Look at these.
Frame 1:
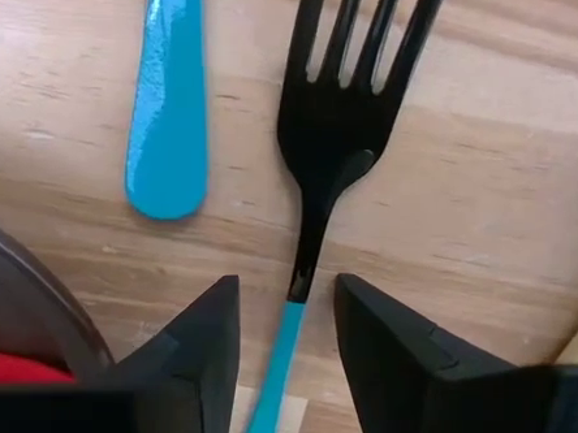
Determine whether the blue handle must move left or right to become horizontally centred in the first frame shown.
right
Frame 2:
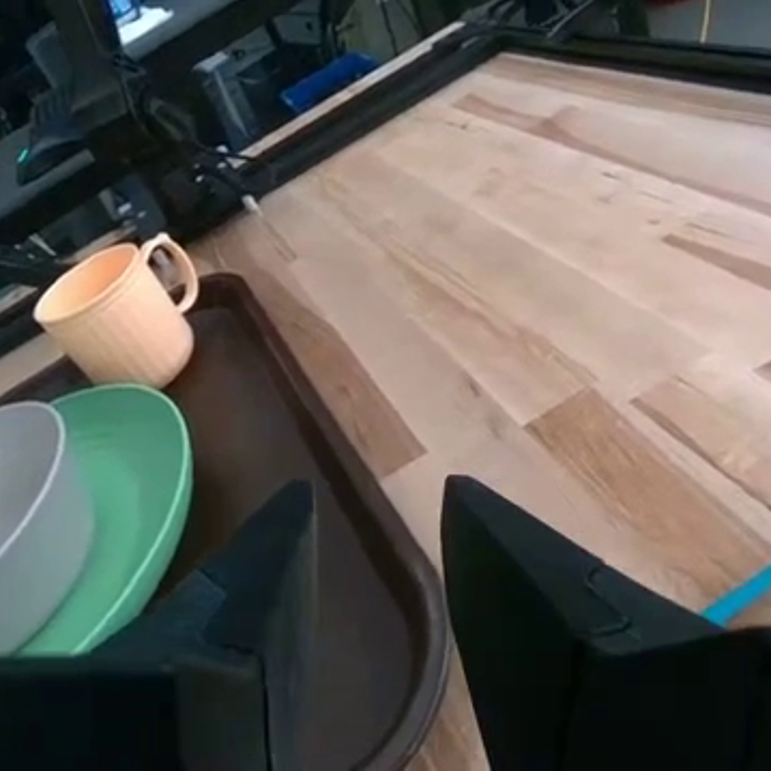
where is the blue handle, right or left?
right
